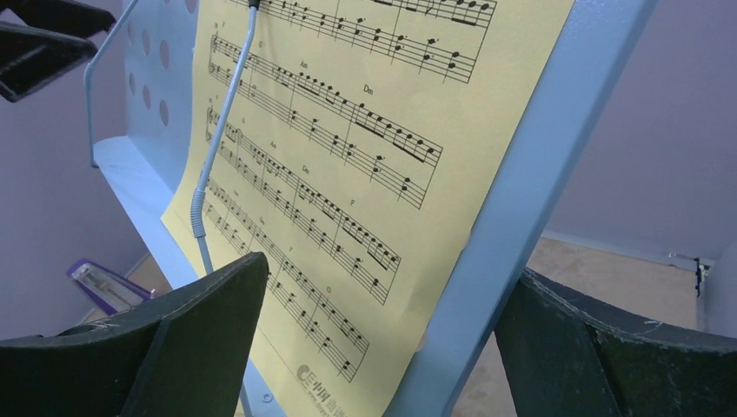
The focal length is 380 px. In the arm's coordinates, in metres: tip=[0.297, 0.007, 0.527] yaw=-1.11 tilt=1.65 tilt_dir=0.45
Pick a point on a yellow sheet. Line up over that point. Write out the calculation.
Yellow sheet: pixel (388, 82)
Where the gripper would land: (370, 280)
Offset right in the picture ≈ 0.018 m
Offset up in the picture ≈ 0.037 m
Picture right, in the arm's axes = (cos(yaw), sin(yaw)) = (cos(-1.11), sin(-1.11)) = (0.445, -0.896)
Picture up, in the arm's axes = (-sin(yaw), cos(yaw)) = (0.896, 0.445)
Move = offset right · picture right + offset up · picture up = 0.018 · (0.445, -0.896) + 0.037 · (0.896, 0.445) = (0.041, 0.000) m
Goal = tip + move = (0.297, 0.007) + (0.041, 0.000) = (0.338, 0.007) m
Distance to move = √(0.041² + 0.000²) = 0.041 m
Lined up already (within 0.02 m)? 0.041 ≥ 0.02, so no
